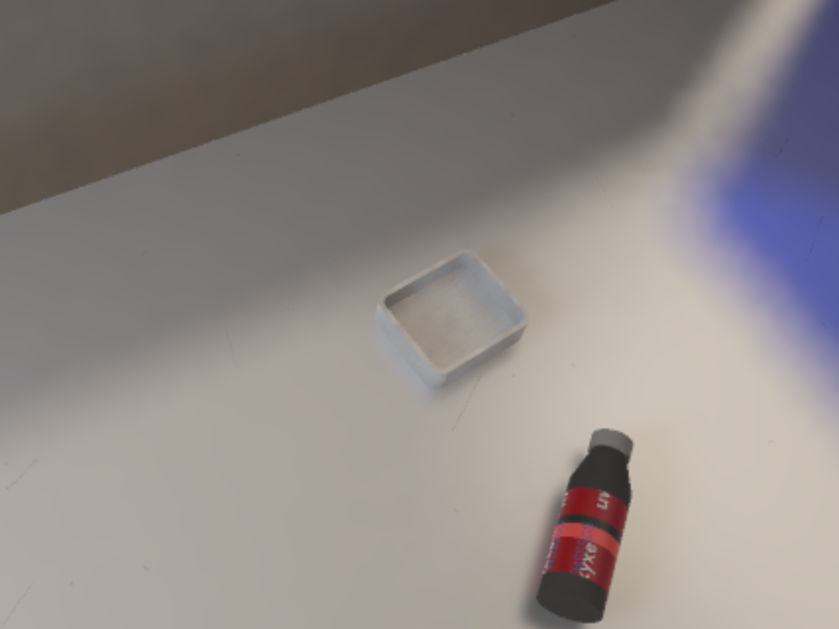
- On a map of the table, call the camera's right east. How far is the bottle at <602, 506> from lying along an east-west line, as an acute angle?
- 72°.
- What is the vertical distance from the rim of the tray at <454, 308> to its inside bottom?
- 2.1 centimeters.
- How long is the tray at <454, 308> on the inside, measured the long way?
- 8.8 centimeters.
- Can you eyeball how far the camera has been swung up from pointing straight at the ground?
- 32°.
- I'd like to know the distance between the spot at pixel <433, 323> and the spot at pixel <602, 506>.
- 19.5 centimeters.
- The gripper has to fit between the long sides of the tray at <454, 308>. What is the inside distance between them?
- 7.4 centimeters.
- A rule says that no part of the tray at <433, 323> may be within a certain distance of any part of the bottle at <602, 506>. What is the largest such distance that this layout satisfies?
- 9.5 centimeters.
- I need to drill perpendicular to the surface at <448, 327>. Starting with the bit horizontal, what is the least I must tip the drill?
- 90°.
